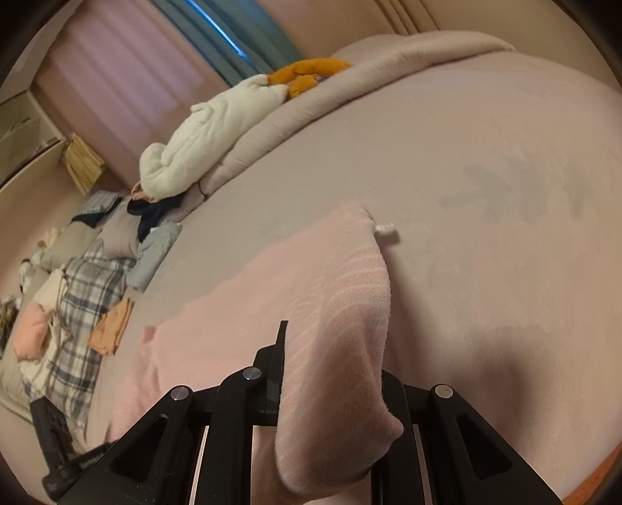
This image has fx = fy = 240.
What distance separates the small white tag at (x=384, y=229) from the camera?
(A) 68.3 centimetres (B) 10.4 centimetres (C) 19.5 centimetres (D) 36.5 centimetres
(C) 19.5 centimetres
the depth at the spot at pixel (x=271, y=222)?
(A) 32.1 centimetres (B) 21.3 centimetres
(A) 32.1 centimetres
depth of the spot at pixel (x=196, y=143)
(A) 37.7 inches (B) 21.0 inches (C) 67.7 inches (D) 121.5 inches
(B) 21.0 inches
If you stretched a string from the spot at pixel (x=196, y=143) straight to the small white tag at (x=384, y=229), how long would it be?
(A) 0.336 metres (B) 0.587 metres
(B) 0.587 metres
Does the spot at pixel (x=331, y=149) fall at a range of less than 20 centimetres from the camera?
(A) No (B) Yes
(A) No
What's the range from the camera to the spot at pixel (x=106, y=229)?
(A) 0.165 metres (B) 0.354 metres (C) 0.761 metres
(C) 0.761 metres
